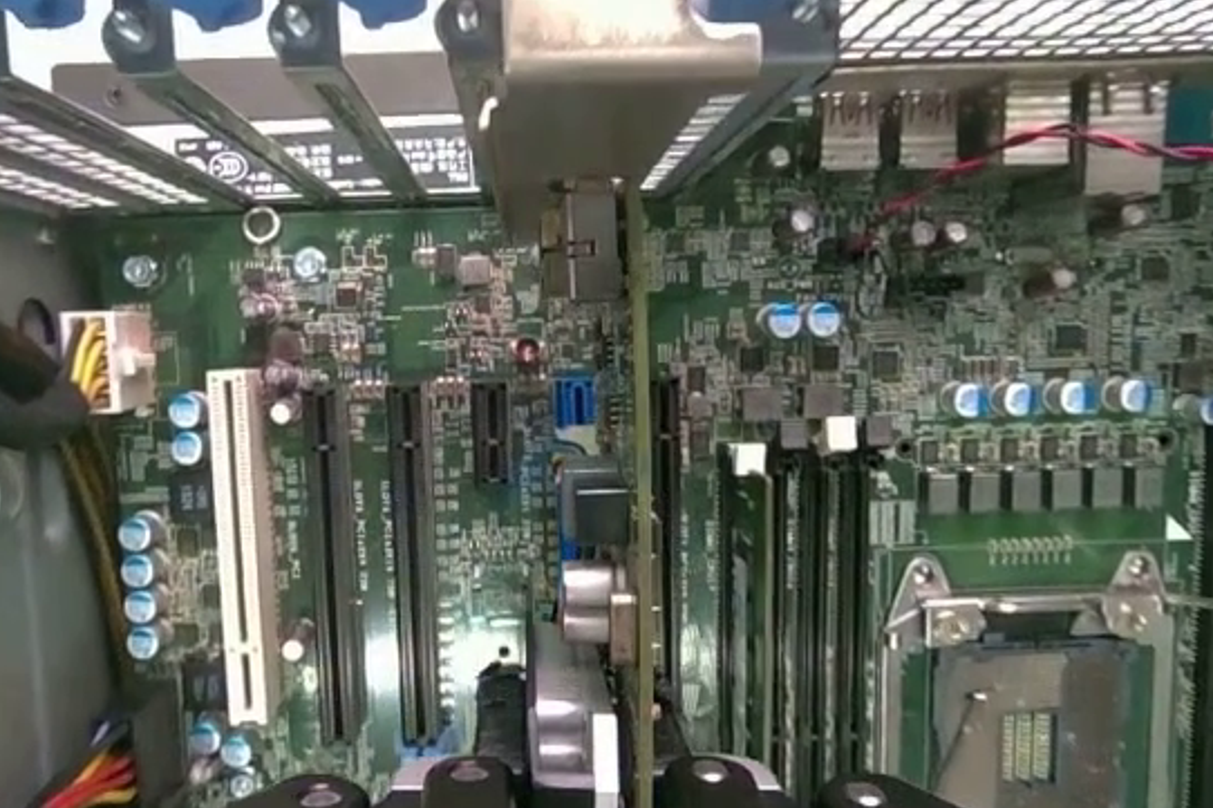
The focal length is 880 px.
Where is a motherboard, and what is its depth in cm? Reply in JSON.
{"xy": [932, 415], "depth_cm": 22.0}
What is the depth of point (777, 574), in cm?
22.1
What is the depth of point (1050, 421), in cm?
22.0
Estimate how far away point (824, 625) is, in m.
0.223
